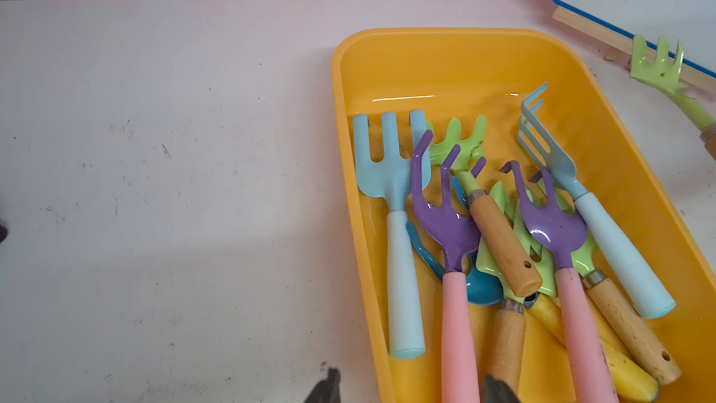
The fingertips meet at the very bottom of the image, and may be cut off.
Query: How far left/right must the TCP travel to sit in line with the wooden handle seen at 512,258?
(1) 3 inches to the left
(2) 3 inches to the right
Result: (2) 3 inches to the right
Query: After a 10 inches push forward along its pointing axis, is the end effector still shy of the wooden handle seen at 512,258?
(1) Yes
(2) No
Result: (2) No
